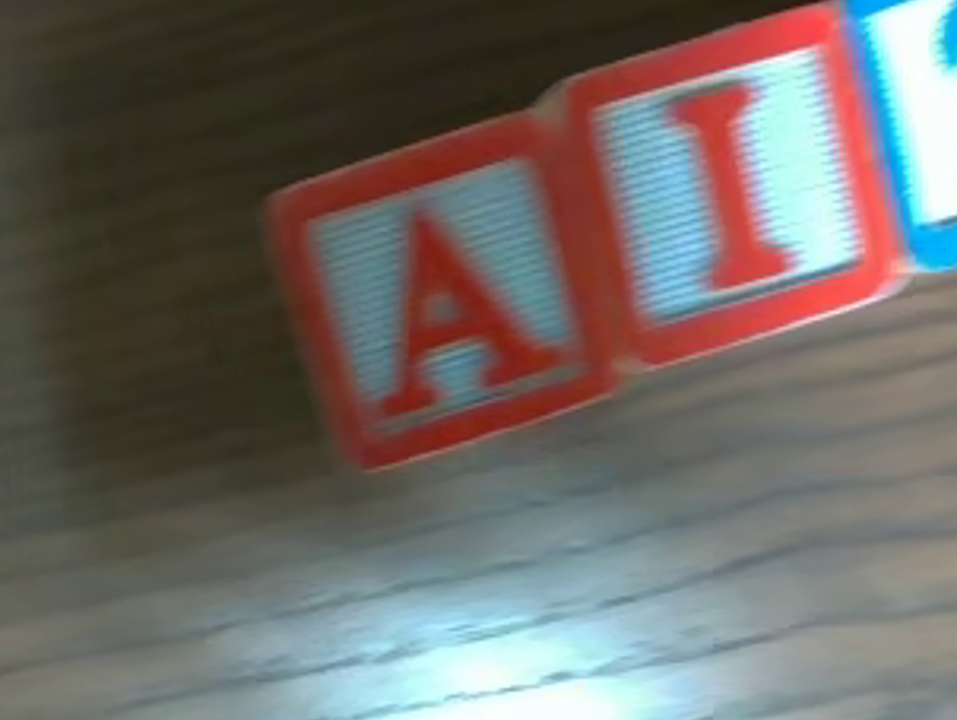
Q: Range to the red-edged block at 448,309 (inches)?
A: 4.1 in
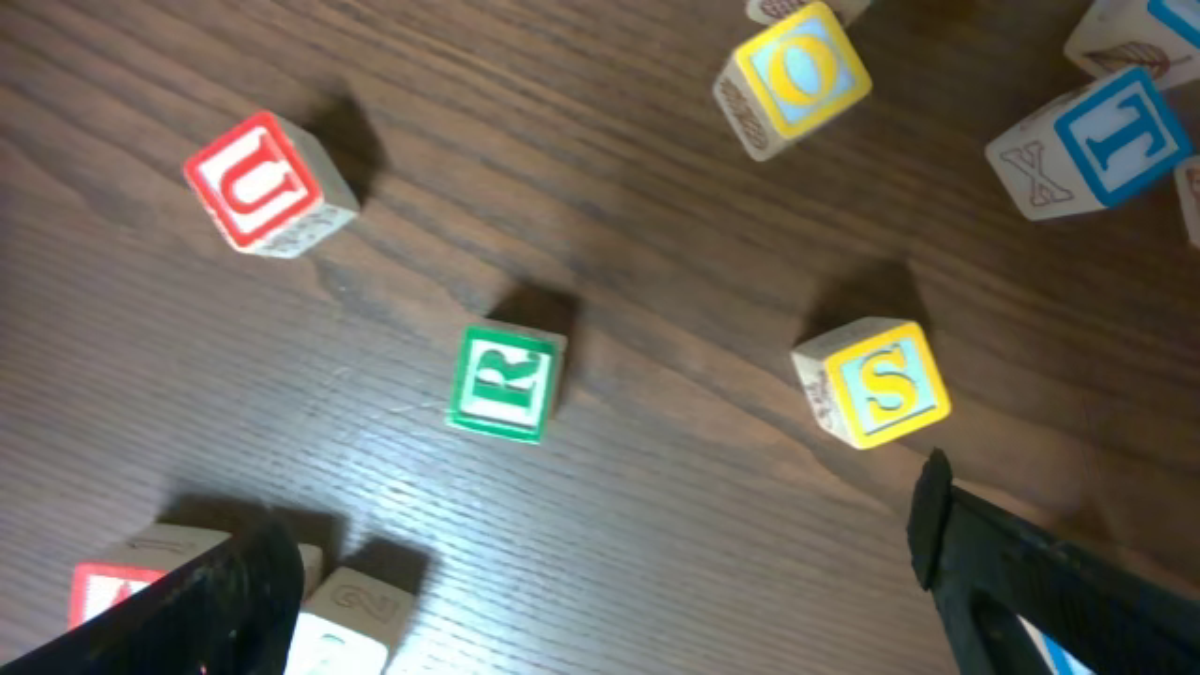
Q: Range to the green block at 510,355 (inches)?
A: 6.9 in
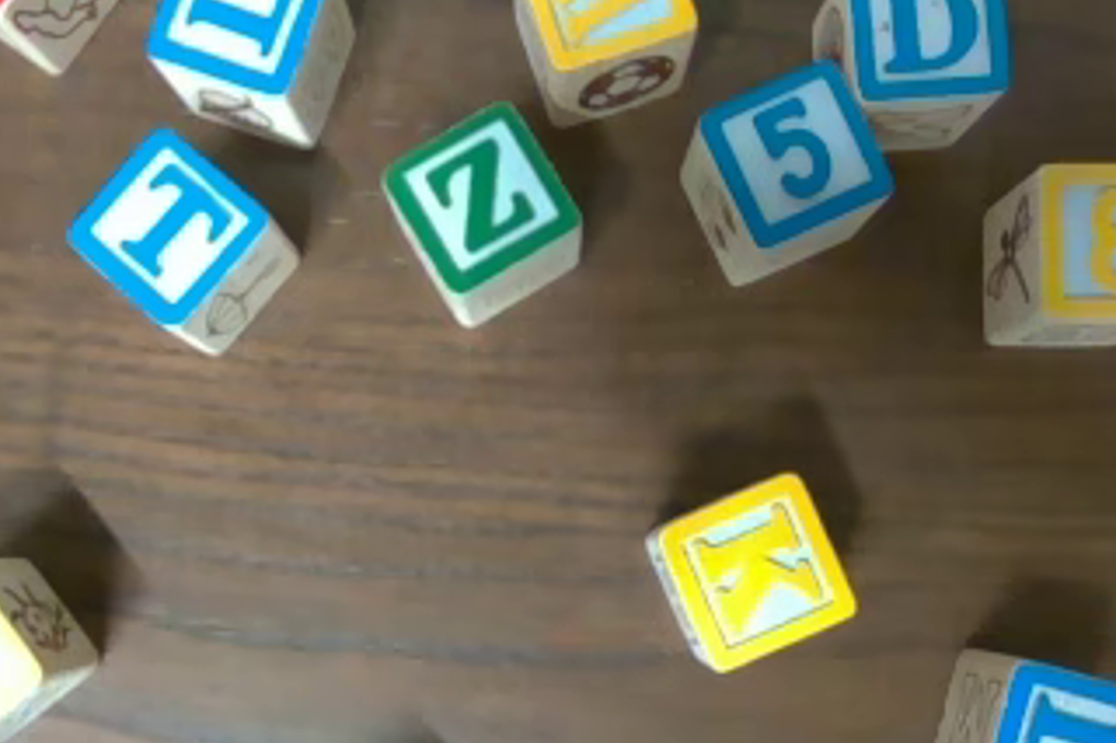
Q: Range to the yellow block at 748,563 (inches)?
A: 8.5 in
